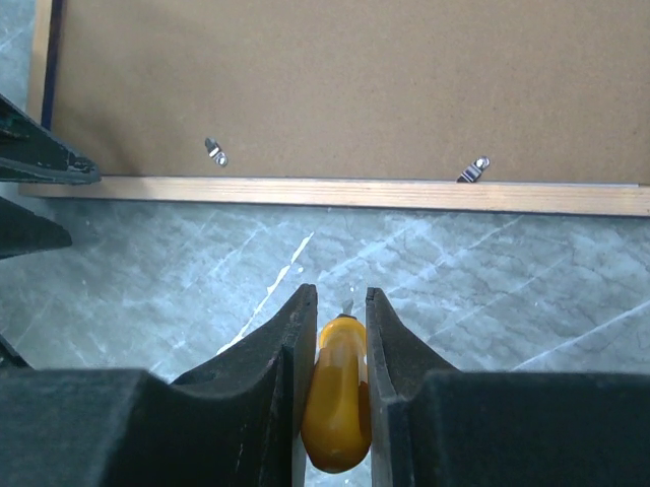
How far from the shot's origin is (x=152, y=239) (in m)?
0.325

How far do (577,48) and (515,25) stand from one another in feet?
0.121

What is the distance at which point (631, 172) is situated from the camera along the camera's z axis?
0.732 ft

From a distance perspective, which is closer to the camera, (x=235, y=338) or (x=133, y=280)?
(x=235, y=338)

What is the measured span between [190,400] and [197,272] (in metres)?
0.280

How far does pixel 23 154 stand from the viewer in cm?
25.4

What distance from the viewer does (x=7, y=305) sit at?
0.364 metres

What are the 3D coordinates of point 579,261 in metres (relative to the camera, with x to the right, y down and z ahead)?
(0.143, 0.010, 0.237)

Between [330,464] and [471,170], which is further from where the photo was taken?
[471,170]

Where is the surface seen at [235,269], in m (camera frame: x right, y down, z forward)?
(-0.060, 0.017, 0.303)

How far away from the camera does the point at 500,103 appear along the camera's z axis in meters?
0.245

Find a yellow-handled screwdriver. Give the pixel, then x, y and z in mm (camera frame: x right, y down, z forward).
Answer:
(335, 397), at (3, 36, 103)

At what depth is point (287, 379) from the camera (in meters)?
0.078

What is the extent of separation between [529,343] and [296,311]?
182 mm

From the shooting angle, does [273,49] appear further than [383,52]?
Yes

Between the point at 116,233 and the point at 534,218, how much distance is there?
0.945ft

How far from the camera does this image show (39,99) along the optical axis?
343mm

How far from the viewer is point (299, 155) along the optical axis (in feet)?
0.925
